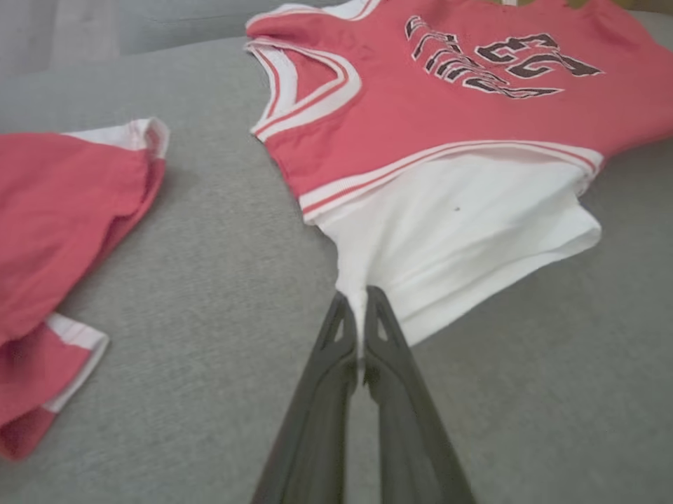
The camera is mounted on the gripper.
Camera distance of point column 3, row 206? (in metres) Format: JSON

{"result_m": 0.187}

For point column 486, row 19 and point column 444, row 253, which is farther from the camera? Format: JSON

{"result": "point column 486, row 19"}

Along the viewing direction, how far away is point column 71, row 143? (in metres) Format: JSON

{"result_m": 0.200}

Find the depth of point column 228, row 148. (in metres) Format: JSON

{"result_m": 0.226}

